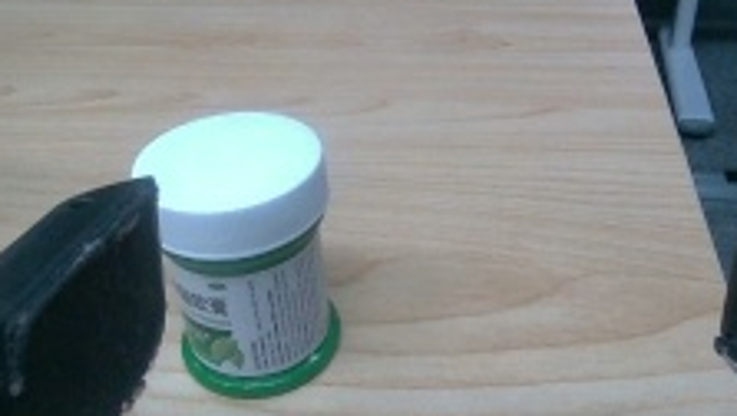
Tell me how far it is between the jar at (242, 249) and the surface at (302, 331). [centimetres] Return JSON. -> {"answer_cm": 3.2}
Tell me how far it is between the surface at (477, 404) and the surface at (546, 239). [centimetres] Return JSON. -> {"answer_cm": 6.5}
Tell me how far it is between the surface at (153, 44) and the surface at (256, 133). [centimetres] Return JSON. -> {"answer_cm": 21.3}
Tell me how far it is between the surface at (639, 179) and the surface at (487, 84). [centimetres] Return JSON. -> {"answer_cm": 8.7}
